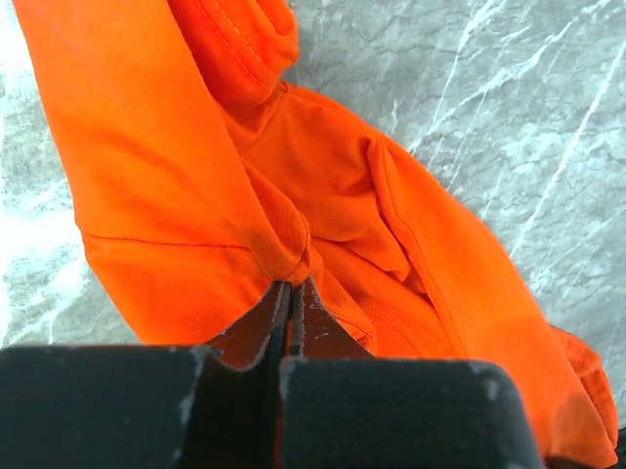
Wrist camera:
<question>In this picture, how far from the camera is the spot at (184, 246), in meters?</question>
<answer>Around 0.158 m.</answer>
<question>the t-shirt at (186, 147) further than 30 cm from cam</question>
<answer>No</answer>
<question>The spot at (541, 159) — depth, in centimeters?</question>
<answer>Roughly 23.8 cm.</answer>
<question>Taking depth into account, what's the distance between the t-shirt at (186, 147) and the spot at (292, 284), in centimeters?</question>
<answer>Close to 6.3 cm.</answer>
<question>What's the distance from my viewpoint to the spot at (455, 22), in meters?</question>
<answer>Approximately 0.190 m.</answer>
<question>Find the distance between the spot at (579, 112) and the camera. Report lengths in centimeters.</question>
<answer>It's 23.4 cm away.</answer>
